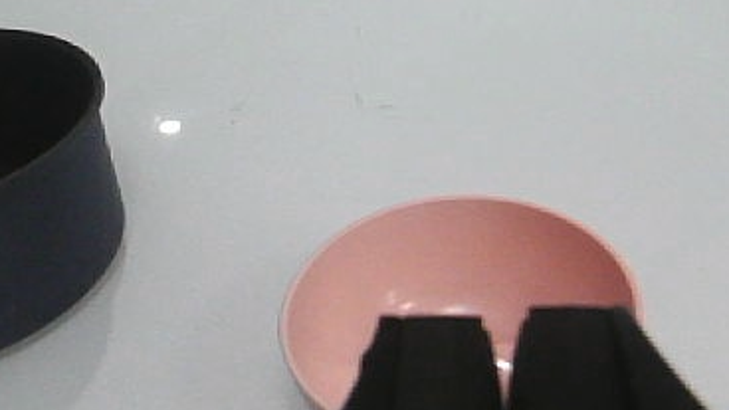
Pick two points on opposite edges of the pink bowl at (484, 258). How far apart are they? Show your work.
Actual size ≈ 13.3 cm
Edges: (281, 328), (616, 257)
Size in pixels = √((616 − 281)² + (328 − 257)²) = 342 px
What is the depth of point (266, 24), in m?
0.702
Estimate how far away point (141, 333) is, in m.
0.438
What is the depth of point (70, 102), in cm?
50.8
